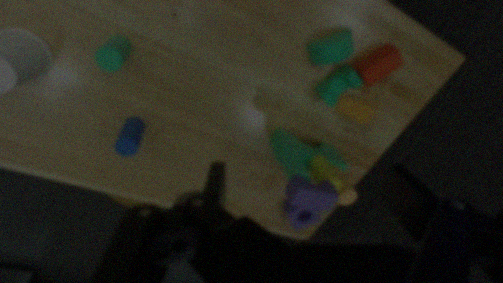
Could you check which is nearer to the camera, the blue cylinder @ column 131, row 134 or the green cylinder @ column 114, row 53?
the green cylinder
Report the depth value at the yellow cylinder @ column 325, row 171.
Close to 52.8 cm.
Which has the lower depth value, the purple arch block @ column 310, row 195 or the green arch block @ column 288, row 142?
The purple arch block is nearer the lens.
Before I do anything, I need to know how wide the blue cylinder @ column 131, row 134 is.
About 3.7 cm.
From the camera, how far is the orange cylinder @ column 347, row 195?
Depth: 53.1 cm.
